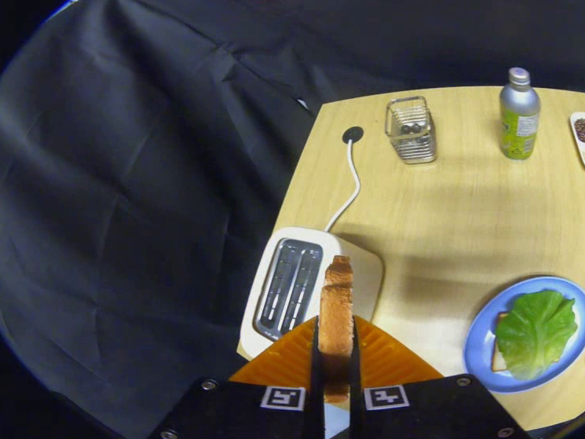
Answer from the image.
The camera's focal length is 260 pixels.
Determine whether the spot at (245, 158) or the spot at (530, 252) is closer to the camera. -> The spot at (530, 252).
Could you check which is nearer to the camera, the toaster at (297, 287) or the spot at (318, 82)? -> The toaster at (297, 287).
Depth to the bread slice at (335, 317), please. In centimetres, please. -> About 10.9 cm.
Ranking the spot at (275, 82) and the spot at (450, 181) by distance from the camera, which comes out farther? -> The spot at (275, 82).
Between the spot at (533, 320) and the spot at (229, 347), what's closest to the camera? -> The spot at (533, 320).
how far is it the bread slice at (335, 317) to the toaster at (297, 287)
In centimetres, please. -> About 19.6 cm.
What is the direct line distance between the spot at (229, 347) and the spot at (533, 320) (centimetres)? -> About 84.4 cm.
